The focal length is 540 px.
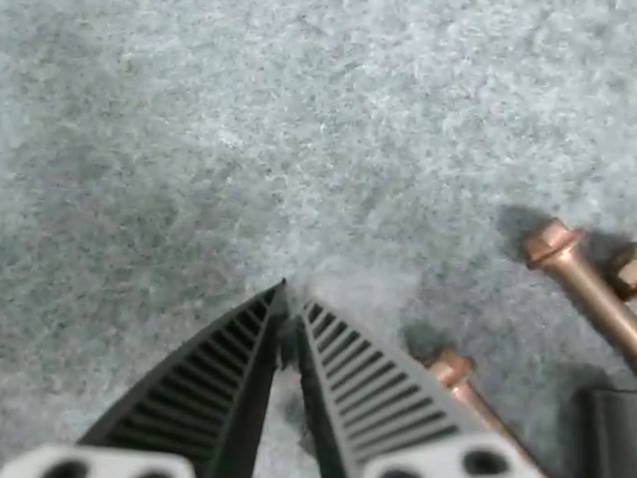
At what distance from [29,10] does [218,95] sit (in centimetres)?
8.7

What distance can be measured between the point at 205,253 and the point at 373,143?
0.233 feet

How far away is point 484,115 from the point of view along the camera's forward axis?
19.3 cm

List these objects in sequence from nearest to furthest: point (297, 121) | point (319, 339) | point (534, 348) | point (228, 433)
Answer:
point (228, 433) → point (319, 339) → point (534, 348) → point (297, 121)

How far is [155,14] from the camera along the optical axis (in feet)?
0.680

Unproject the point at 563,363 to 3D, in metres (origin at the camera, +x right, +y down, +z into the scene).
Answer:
(0.077, 0.039, 0.172)

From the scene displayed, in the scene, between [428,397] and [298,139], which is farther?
[298,139]

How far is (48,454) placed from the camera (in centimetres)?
7.4

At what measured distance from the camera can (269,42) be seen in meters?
0.203

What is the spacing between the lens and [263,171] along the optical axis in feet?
0.622

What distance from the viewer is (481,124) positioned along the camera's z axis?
192mm

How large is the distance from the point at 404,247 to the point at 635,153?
88 millimetres

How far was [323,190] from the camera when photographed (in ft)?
0.614

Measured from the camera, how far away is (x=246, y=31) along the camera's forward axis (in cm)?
20.4

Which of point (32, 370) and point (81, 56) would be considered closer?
point (32, 370)

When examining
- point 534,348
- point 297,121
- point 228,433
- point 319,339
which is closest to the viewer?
point 228,433

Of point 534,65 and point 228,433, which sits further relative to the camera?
point 534,65

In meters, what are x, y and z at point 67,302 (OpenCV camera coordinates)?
(-0.084, 0.021, 0.179)

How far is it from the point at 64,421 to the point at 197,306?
5.4cm

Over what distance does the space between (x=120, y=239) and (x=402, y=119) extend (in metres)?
0.108

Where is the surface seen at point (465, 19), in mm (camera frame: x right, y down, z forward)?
(56, -83, 203)

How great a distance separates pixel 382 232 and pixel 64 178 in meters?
0.115

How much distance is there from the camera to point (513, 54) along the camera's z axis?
199 mm
